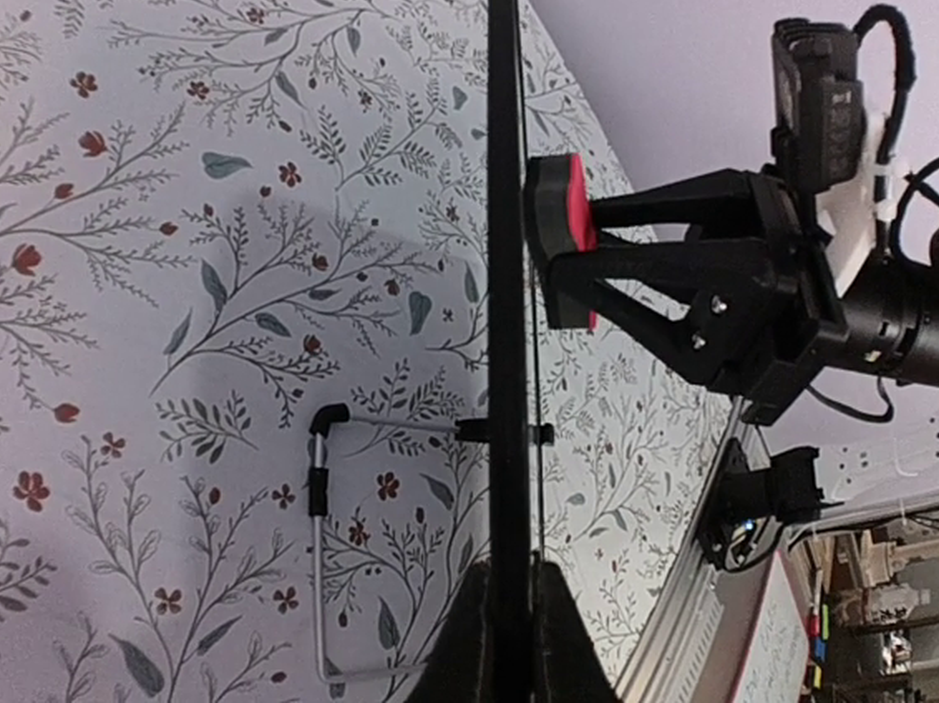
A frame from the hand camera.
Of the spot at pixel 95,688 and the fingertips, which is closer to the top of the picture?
the fingertips
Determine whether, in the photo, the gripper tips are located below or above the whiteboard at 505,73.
below
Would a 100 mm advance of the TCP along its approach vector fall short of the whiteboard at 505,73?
no
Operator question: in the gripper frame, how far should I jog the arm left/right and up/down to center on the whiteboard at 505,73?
2 mm to the left / 81 mm up
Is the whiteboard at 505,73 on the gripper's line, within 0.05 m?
no
